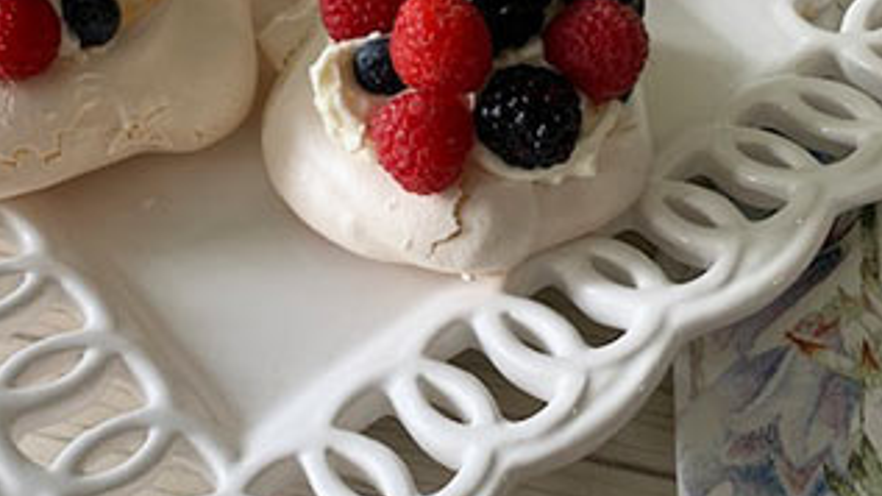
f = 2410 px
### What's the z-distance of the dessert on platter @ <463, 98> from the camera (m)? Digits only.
0.539

